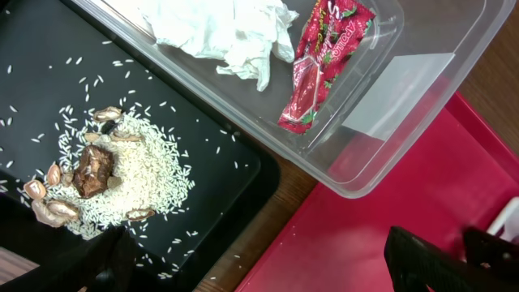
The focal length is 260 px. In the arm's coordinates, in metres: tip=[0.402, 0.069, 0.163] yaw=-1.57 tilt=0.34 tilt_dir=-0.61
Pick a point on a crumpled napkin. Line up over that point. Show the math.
Crumpled napkin: at (227, 29)
Where the gripper would land: (222, 148)
Error right in the image: about 0.002 m
Error up in the image: about 0.102 m
Image right, in the arm's axes = (cos(yaw), sin(yaw)) = (cos(-1.57), sin(-1.57)) = (0.001, -1.000)
Image up, in the arm's axes = (-sin(yaw), cos(yaw)) = (1.000, 0.001)
Move = error right * image right + error up * image up = 0.002 * (0.001, -1.000) + 0.102 * (1.000, 0.001) = (0.102, -0.002) m
New position = tip + move = (0.402, 0.069) + (0.102, -0.002) = (0.504, 0.067) m
Distance to move = sqrt(0.102^2 + (-0.002)^2) = 0.102 m
Lined up before moving (within 0.02 m)? 0.102 >= 0.02, so no
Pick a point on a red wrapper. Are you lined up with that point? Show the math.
Red wrapper: at (319, 60)
Where the gripper would land: (222, 148)
Error right in the image: about 0.086 m
Error up in the image: about 0.083 m
Image right, in the arm's axes = (cos(yaw), sin(yaw)) = (cos(-1.57), sin(-1.57)) = (0.001, -1.000)
Image up, in the arm's axes = (-sin(yaw), cos(yaw)) = (1.000, 0.001)
Move = error right * image right + error up * image up = 0.086 * (0.001, -1.000) + 0.083 * (1.000, 0.001) = (0.083, -0.086) m
New position = tip + move = (0.402, 0.069) + (0.083, -0.086) = (0.485, -0.017) m
Distance to move = sqrt(0.083^2 + (-0.086)^2) = 0.120 m
Lined up (within 0.02 m)? 0.120 >= 0.02, so no
